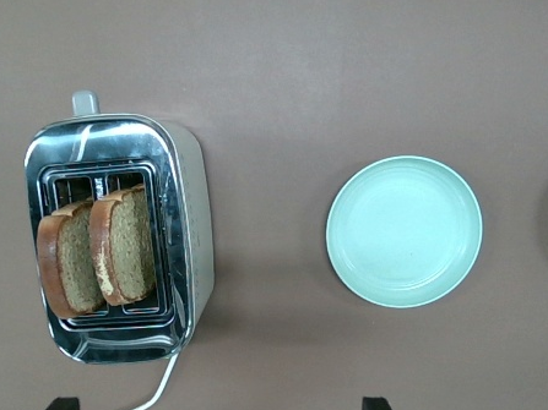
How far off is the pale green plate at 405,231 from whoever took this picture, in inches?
around 24.4 in
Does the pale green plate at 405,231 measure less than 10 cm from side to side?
no
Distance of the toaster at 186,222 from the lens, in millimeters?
around 461 mm
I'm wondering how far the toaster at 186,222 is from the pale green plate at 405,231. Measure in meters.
around 0.307 m
